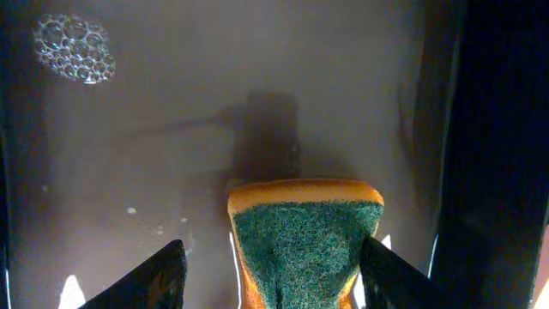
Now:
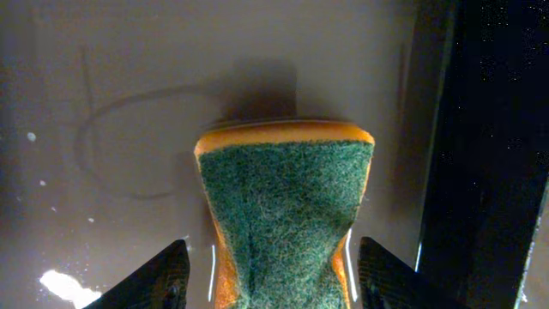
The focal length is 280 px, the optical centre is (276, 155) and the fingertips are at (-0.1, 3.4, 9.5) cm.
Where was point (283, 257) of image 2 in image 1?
[303, 305]
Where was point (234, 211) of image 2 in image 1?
[264, 262]
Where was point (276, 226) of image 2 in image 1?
[298, 275]
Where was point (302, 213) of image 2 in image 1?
[322, 265]
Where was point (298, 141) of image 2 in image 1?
[318, 201]
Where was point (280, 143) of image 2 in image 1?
[303, 203]
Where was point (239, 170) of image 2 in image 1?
[268, 226]
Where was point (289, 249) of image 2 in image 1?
[309, 298]
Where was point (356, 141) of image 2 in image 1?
[369, 202]
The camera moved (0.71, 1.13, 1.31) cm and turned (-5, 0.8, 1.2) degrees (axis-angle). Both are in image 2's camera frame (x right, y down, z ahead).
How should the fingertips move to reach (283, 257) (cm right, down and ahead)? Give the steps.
Same point in image 1: (303, 305)
Lens distortion: small
With the camera's turn undone = (303, 305) rotated by (5, -0.8, -1.2) degrees = (301, 274)
Disparity in x = 301 - 283 = 18 px
Pixels from centre = 301 - 276 = 25 px
Depth = (focal length × move right - pixels from centre × move ahead) / disparity = (280 × 0.71 - 25 × 1.31) / 18 = (198.8 - 32.75) / 18 = 166.05 / 18 = 9.2 cm
Right of the camera = (x - centre x) × depth / focal length = (283 - 276) × 9.2 / 280 = 0.2 cm
Down from the camera = (y - centre y) × depth / focal length = (257 - 155) × 9.2 / 280 = 3.4 cm
From the fingertips = (right, down, depth) - fingertips = (0.2, 3.4, 9.2) - (-0.1, 3.4, 9.5) = (0.3, 0.0, -0.3) cm
If I closed now, would that point be between the fingertips? yes
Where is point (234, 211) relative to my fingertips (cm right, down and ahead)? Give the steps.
Same point in image 1: (264, 262)
Lens distortion: small
With the camera's turn undone = (264, 262) rotated by (5, -0.8, -1.2) degrees = (262, 235)
Disparity in x = 262 - 234 = 28 px
Pixels from centre = 262 - 276 = -14 px
Depth = (focal length × move right - pixels from centre × move ahead) / disparity = (280 × 0.71 - (-14) × 1.31) / 28 = (198.8 - (-18.34)) / 28 = 217.14 / 28 = 7.8 cm
Right of the camera = (x - centre x) × depth / focal length = (234 - 276) × 7.8 / 280 = -1.2 cm
Down from the camera = (y - centre y) × depth / focal length = (211 - 155) × 7.8 / 280 = 1.6 cm
From the fingertips = (right, down, depth) - fingertips = (-1.2, 1.6, 7.8) - (-0.1, 3.4, 9.5) = (-1.1, -1.8, -1.7) cm
If I closed now, would that point be between the fingertips? no
